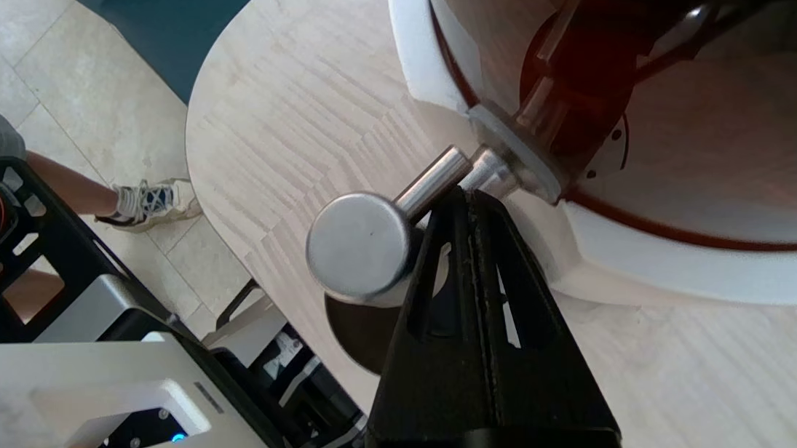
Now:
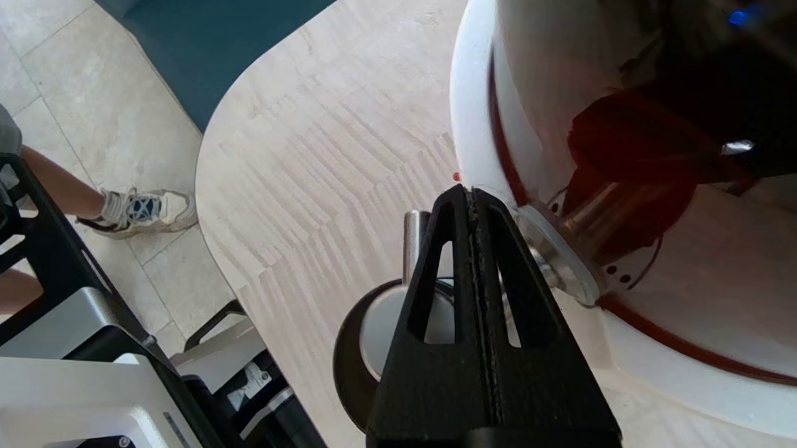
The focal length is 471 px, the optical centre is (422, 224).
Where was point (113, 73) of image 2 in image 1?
[105, 69]
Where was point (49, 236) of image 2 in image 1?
[61, 230]
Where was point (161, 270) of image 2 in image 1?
[183, 256]
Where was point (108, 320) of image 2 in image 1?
[129, 303]
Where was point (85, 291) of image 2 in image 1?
[103, 278]
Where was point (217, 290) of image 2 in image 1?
[239, 269]
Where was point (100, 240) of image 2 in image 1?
[121, 235]
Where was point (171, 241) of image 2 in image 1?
[188, 228]
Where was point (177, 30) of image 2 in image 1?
[155, 13]
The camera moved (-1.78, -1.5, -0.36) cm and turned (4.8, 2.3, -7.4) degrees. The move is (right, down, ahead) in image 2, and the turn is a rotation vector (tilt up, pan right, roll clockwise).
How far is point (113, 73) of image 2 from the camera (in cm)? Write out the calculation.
Match in image 1: (105, 69)
Lens distortion: small
With the camera's turn undone = (105, 69) rotated by (-4.8, -2.3, 7.4) degrees = (106, 68)
Parallax in x = 106 − 113 = -7 px, too small to triangulate
Depth by eye ≈ 142.3 cm
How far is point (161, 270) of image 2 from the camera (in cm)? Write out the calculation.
Match in image 1: (183, 256)
Lens distortion: small
With the camera's turn undone = (183, 256) rotated by (-4.8, -2.3, 7.4) degrees = (152, 264)
Parallax in x = 152 − 161 = -9 px, too small to triangulate
Depth by eye ≈ 122.0 cm
